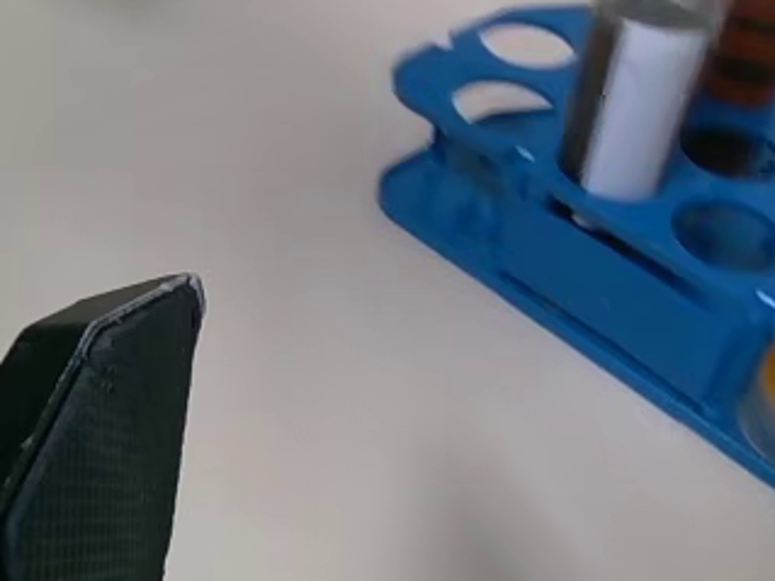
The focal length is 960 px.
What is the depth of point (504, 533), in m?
0.21
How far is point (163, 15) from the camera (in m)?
0.34
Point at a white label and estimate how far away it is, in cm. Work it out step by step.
Pixel: (654, 64)
Opposite edges: (602, 100), (680, 121)
Apparent size = √((680 − 602)² + (121 − 100)²) = 81 px
True size ≈ 1.9 cm
Depth = focal length × true size / apparent size = 960 × 1.9 / 81 = 22.5 cm
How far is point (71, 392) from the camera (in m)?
0.07
